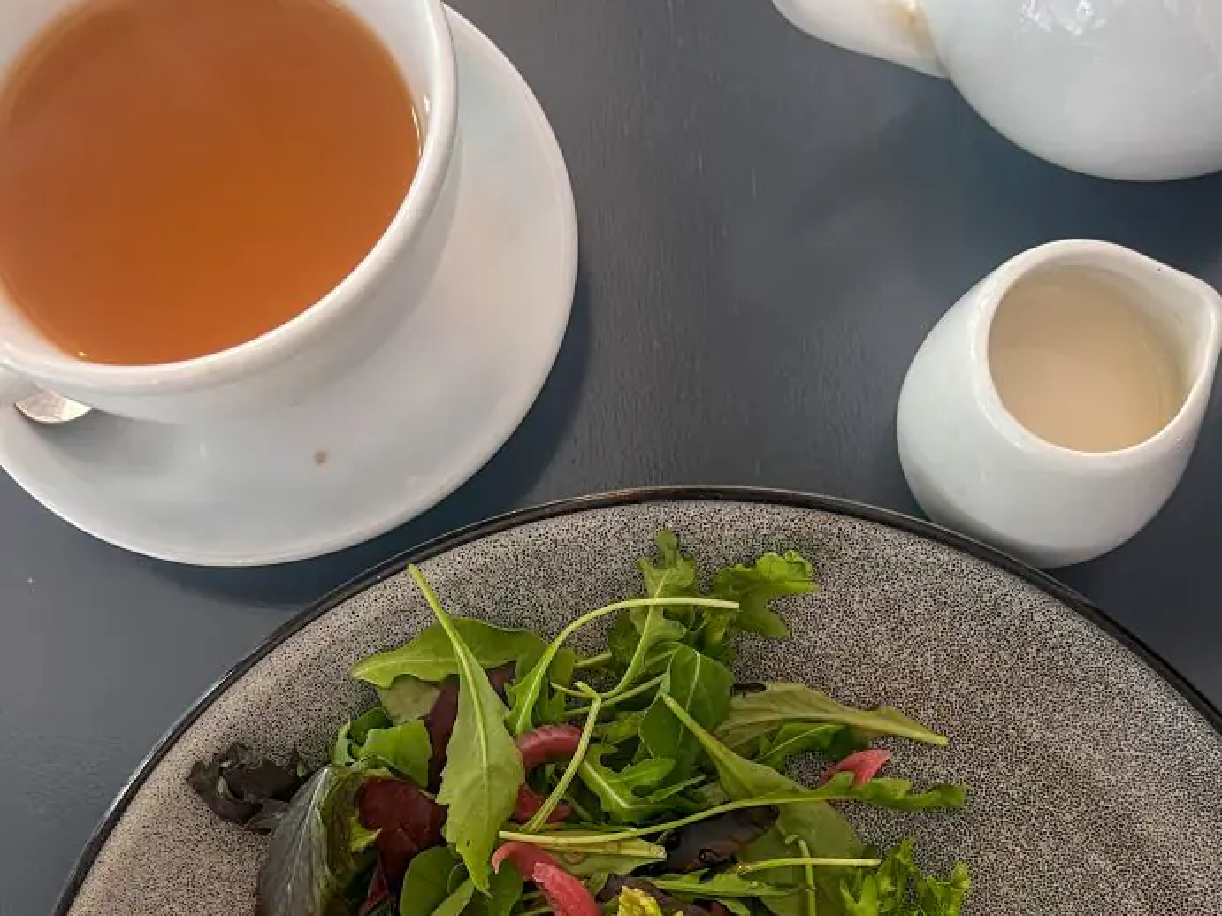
> Guess how far the salad greens at pixel (598, 798) is from the lens. (Unit: cm) Answer in JSON.
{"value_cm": 42.8}
